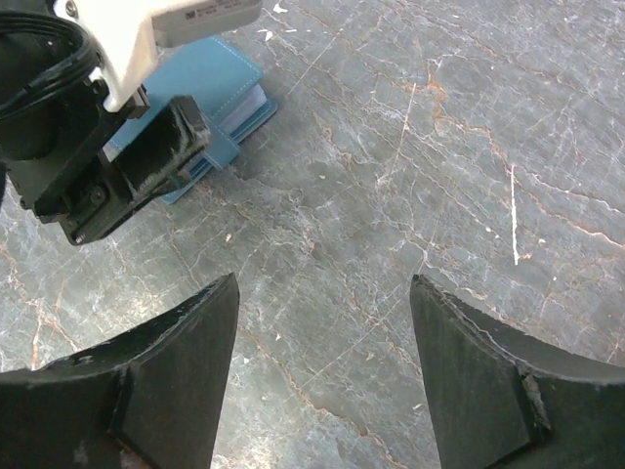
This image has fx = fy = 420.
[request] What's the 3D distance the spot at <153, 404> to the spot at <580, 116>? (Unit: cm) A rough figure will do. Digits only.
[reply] 32
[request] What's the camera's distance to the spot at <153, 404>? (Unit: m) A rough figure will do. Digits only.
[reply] 0.08
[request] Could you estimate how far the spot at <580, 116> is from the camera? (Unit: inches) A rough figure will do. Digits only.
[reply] 11
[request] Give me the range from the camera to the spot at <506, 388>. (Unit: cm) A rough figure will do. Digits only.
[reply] 7
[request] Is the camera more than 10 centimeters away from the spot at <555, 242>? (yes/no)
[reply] Yes.
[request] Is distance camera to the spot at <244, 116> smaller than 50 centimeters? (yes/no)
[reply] Yes.
